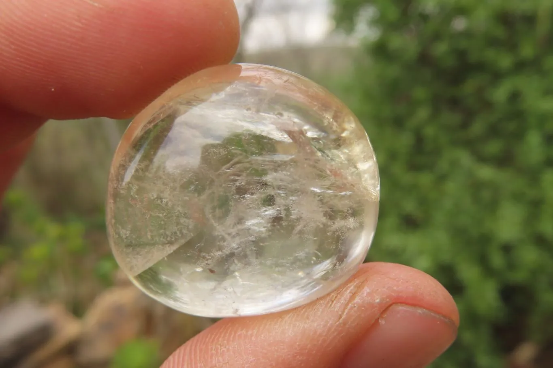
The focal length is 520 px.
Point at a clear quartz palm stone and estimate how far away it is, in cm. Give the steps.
Pixel: (242, 193)
Edges: (109, 228), (374, 160)
Span in the image = √((374 - 109)² + (228 - 160)²) = 274 px
True span ≈ 3.7 cm
Distance = focal length · true span / span in the image = 520 · 3.7 / 274 = 7.0 cm
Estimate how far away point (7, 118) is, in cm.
8.8
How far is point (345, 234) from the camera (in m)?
0.070
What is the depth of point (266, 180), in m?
0.068
